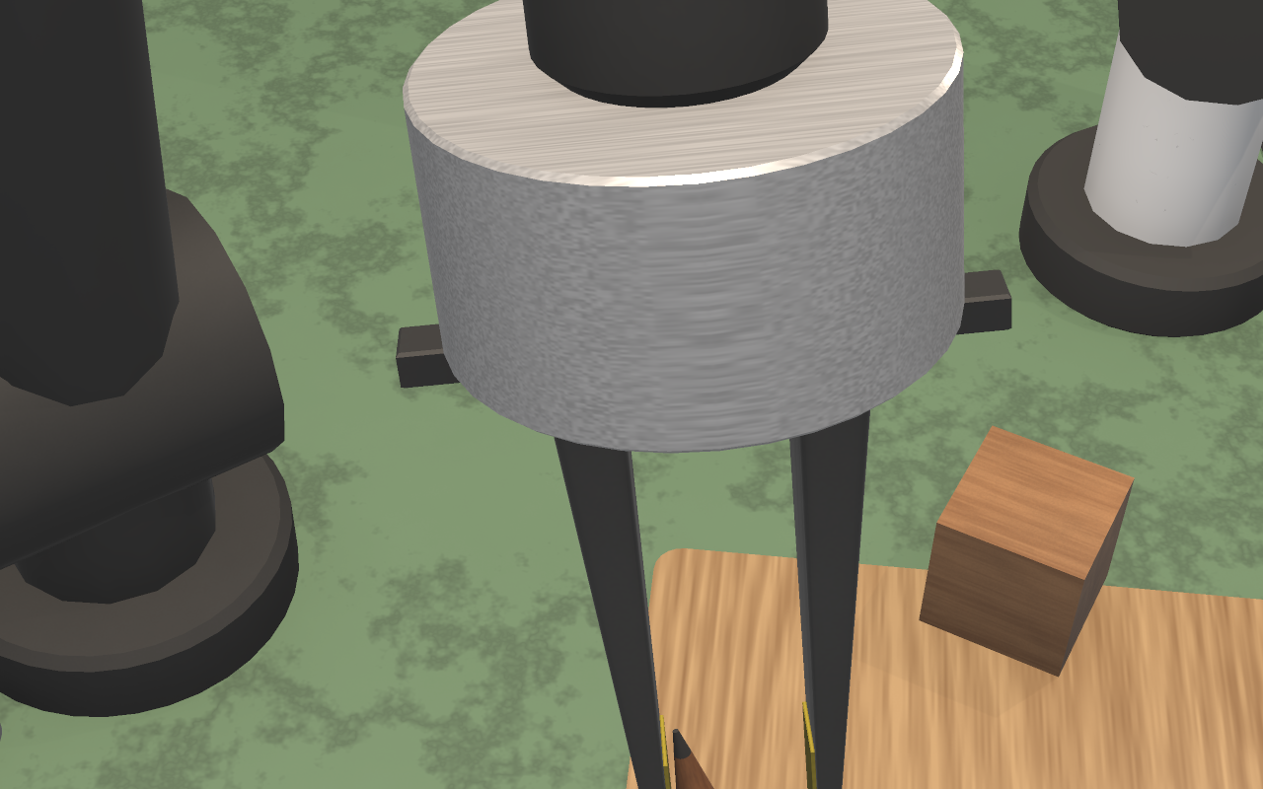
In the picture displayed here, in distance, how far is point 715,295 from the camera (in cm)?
25.1

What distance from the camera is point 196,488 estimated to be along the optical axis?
2.441ft

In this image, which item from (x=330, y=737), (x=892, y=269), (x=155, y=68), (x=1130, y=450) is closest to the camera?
(x=892, y=269)

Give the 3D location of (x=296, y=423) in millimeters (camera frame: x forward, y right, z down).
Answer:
(860, -142, 12)

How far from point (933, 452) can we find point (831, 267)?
610 mm

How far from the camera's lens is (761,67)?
25.7 cm

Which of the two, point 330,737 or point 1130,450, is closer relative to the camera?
point 330,737

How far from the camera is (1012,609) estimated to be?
0.756 metres

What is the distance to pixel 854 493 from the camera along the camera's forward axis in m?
0.299

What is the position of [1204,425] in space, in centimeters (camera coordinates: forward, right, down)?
(86.7, 24.5, 1.3)

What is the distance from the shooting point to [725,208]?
0.804 ft

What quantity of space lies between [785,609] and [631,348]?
1.783 feet

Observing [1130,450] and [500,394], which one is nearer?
[500,394]

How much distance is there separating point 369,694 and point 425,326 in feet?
1.581

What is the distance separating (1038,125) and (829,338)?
78.8 cm

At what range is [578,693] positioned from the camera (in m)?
0.762

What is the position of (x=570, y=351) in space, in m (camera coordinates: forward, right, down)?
(0.260, -0.008, -0.005)

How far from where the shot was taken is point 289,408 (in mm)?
866

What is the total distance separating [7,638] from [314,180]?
1.042 ft

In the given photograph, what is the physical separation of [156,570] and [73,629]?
3.6 centimetres

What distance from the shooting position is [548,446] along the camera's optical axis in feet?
2.797

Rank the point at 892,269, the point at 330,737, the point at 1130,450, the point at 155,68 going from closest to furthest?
the point at 892,269 → the point at 330,737 → the point at 1130,450 → the point at 155,68

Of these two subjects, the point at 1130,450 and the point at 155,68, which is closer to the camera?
the point at 1130,450
